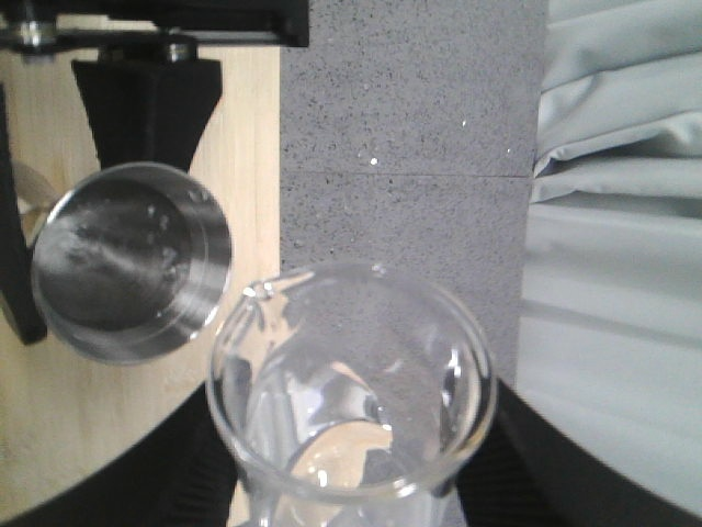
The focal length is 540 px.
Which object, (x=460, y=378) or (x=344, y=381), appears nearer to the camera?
(x=460, y=378)

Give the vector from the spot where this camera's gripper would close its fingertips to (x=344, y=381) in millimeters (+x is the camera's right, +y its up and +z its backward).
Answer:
(-3, 1, -13)

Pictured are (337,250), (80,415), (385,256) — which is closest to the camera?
(80,415)

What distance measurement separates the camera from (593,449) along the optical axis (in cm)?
53.2

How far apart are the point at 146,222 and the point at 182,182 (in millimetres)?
14

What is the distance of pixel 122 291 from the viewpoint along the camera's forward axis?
0.423ft

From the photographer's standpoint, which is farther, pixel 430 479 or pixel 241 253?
pixel 241 253

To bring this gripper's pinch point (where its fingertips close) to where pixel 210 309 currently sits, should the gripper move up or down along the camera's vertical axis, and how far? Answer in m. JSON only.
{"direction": "up", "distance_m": 0.018}

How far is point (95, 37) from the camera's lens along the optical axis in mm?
129

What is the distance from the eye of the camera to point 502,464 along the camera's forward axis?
0.09m

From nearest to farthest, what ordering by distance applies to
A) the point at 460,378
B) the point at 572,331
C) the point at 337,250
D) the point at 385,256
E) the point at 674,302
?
the point at 460,378 < the point at 337,250 < the point at 385,256 < the point at 674,302 < the point at 572,331

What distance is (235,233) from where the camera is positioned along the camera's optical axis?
0.30 metres

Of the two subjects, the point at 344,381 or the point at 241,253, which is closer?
the point at 344,381

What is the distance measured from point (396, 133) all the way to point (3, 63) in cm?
25.4

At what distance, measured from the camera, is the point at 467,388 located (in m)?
0.10

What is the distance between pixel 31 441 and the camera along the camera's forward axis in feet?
0.80

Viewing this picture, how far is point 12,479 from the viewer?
0.24m

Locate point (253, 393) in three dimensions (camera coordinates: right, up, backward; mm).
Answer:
(-21, -29, -110)

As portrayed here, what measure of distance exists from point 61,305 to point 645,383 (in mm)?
530

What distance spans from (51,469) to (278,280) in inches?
8.51

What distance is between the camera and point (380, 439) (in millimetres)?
135

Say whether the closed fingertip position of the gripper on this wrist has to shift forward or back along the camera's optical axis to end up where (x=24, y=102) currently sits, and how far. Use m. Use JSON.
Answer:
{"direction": "forward", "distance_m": 0.104}

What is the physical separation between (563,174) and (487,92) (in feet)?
0.39

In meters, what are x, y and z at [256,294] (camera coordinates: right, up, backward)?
(-0.019, -0.008, -0.100)

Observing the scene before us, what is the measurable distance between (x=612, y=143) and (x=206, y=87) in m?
0.44

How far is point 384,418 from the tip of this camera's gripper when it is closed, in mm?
21

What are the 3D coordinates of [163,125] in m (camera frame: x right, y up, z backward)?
(-0.048, 0.031, -0.134)
